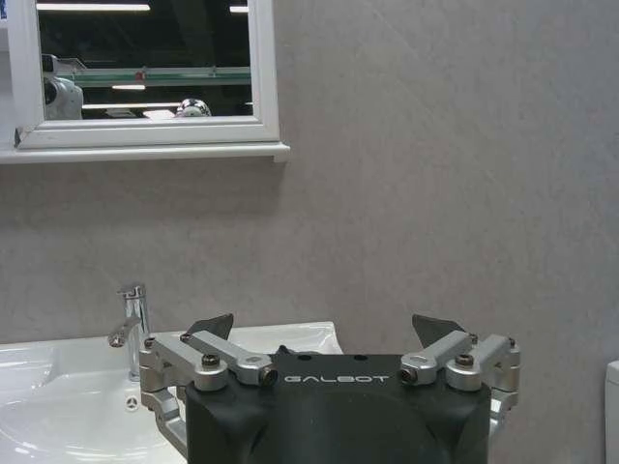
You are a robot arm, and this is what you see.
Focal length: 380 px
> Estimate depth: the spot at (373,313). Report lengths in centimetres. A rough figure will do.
88
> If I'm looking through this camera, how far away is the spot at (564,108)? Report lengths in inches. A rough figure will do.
36
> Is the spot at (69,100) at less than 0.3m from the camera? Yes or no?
No
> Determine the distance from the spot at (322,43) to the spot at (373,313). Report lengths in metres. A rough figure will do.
0.63
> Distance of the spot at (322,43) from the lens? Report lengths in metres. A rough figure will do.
0.84
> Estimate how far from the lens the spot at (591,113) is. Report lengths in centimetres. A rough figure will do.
91
